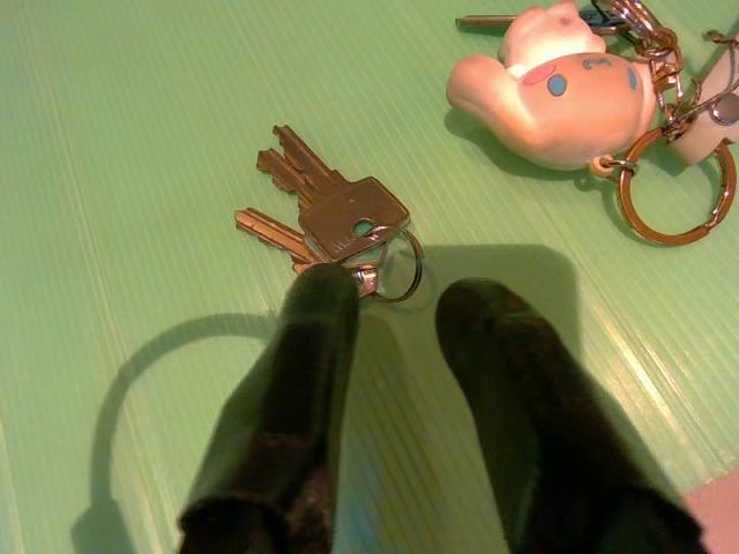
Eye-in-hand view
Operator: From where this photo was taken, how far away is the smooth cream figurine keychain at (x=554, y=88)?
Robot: The depth of the smooth cream figurine keychain at (x=554, y=88) is 4.3 inches.
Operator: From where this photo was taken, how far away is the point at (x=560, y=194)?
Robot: The depth of the point at (x=560, y=194) is 5.1 inches.
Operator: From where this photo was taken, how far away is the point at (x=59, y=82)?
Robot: The depth of the point at (x=59, y=82) is 6.8 inches.
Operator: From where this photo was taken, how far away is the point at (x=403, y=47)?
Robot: The depth of the point at (x=403, y=47) is 5.9 inches.
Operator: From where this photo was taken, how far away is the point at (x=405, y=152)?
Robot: The depth of the point at (x=405, y=152) is 5.6 inches.
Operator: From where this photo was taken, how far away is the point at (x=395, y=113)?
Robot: The depth of the point at (x=395, y=113) is 5.7 inches.
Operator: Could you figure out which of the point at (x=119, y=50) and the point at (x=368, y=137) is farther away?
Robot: Between the point at (x=119, y=50) and the point at (x=368, y=137), the object deeper in the scene is the point at (x=119, y=50).
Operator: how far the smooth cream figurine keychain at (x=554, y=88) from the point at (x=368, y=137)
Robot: The smooth cream figurine keychain at (x=554, y=88) and the point at (x=368, y=137) sit about 2.2 inches from each other.
